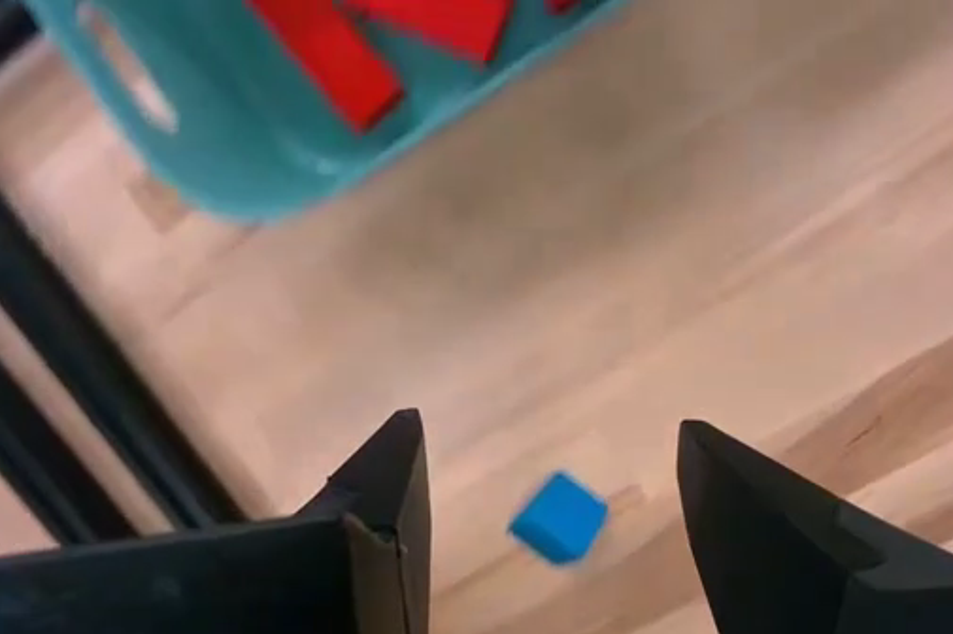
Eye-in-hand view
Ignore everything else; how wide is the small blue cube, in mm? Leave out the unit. 33
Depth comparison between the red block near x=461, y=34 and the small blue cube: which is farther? small blue cube
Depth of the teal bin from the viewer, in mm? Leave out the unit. 251
